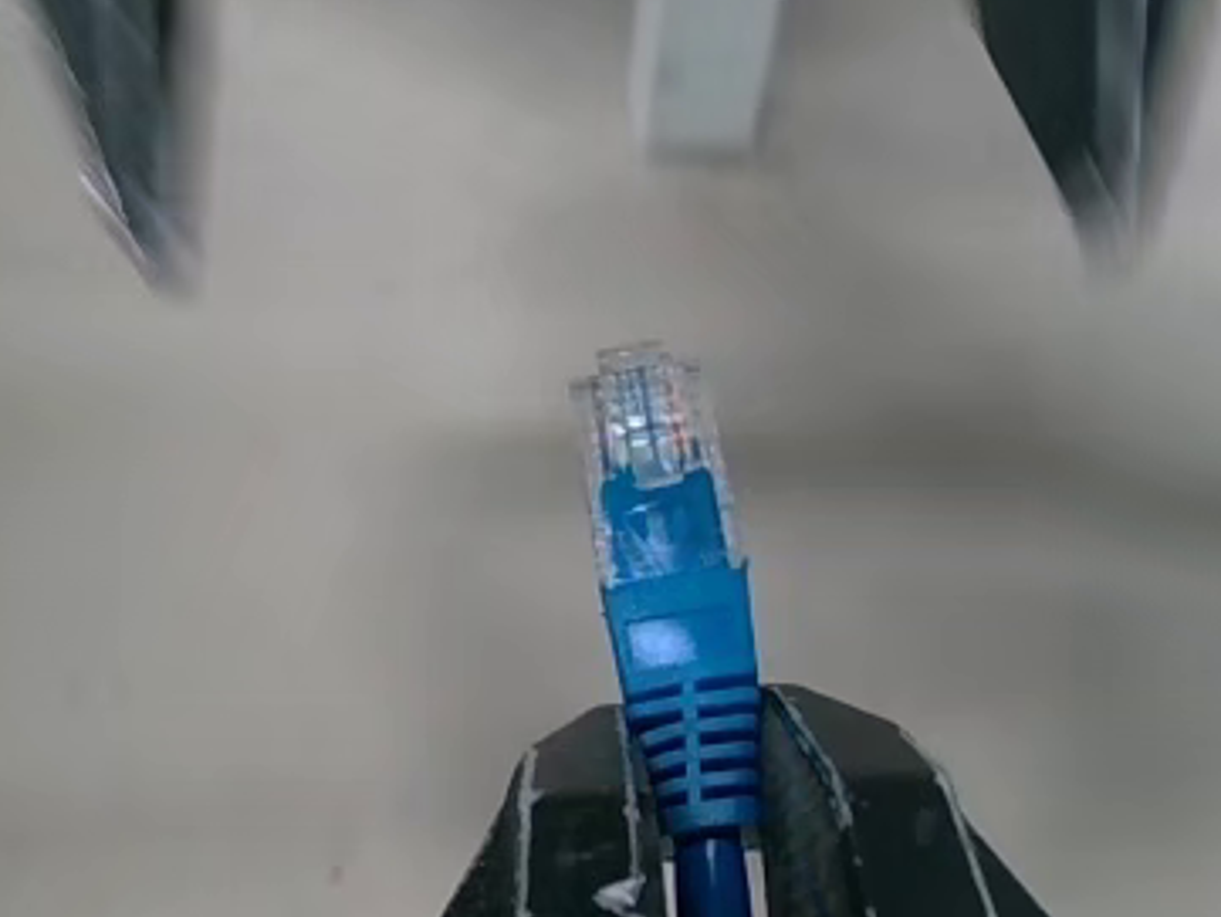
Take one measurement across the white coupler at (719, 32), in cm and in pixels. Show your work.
Actual size ≈ 2.0 cm
Edge pixels: (637, 25), (775, 37)
Apparent size = √((775 − 637)² + (37 − 25)²) = 139 px
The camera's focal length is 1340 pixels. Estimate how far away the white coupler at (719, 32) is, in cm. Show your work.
Distance = focal length × actual size ÷ apparent size = 1340 × 2.0 ÷ 139 = 19.3 cm
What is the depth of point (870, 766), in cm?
8.1
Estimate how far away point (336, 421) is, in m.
0.179
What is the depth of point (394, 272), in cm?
19.5
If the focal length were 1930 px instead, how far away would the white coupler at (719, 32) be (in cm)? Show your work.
Distance = focal length × actual size ÷ apparent size = 1930 × 2.0 ÷ 139 = 27.8 cm
